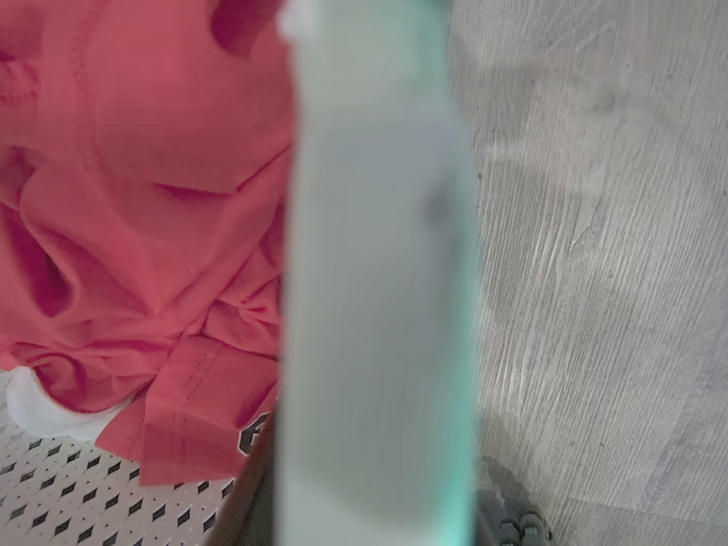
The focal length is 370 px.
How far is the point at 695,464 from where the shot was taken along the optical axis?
1.169 feet

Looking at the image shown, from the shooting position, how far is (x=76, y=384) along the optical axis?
149mm

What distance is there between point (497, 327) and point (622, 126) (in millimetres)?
194

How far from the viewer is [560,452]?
14.86 inches

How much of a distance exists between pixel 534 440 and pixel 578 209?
0.228m

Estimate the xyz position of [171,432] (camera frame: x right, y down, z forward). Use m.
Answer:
(-0.078, 0.064, 0.146)

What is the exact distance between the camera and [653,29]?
0.919 feet

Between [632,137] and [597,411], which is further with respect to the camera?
[597,411]

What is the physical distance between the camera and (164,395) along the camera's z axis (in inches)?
5.66

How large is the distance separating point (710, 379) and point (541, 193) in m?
0.225

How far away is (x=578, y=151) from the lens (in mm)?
309

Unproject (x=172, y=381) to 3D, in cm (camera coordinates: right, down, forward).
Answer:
(-7.6, 4.3, 14.4)

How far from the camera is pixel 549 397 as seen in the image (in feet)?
1.199

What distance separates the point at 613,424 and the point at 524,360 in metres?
0.105

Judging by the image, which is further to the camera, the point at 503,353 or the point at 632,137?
the point at 503,353

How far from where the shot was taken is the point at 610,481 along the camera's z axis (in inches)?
14.82

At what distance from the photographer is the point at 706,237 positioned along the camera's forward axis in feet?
1.009

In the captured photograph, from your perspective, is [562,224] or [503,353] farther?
[503,353]

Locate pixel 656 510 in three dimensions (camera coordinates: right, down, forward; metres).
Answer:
(0.294, 0.239, 0.376)

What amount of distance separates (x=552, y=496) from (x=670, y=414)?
14.0 centimetres

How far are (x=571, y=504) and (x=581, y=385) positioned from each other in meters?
0.139
